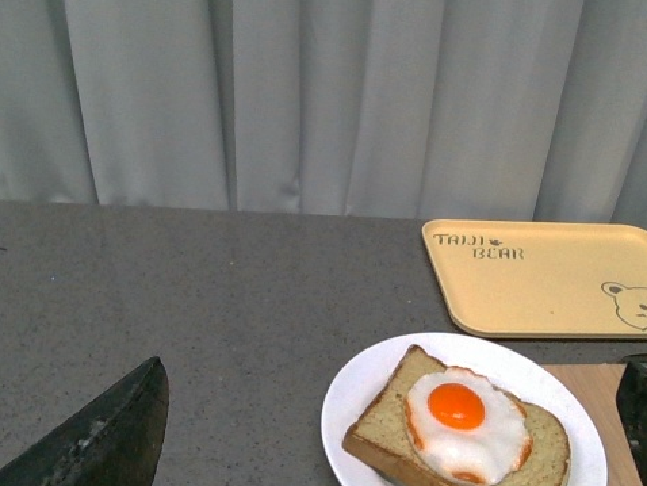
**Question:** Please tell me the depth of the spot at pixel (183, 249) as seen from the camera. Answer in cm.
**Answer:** about 64.7 cm

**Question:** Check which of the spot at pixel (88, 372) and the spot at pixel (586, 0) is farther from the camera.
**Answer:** the spot at pixel (586, 0)

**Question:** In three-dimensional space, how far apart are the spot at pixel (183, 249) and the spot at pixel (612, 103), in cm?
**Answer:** about 54.2 cm

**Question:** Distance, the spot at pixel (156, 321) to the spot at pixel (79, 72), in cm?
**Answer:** about 32.9 cm

